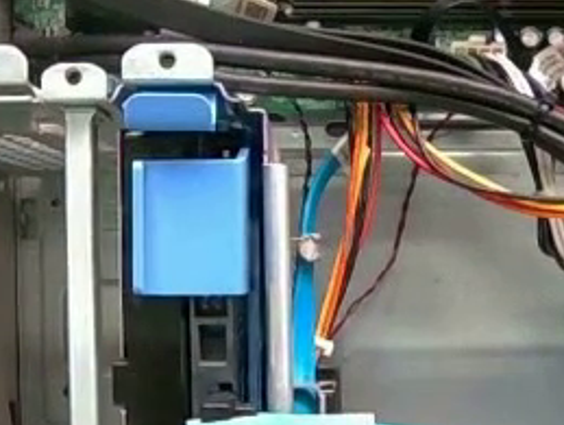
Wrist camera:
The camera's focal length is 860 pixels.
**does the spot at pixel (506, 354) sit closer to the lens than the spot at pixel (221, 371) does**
Nope

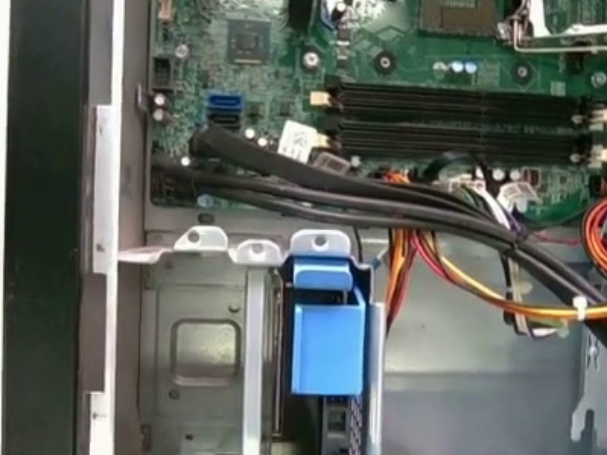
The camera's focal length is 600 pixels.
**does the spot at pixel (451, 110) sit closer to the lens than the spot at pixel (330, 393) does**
Nope

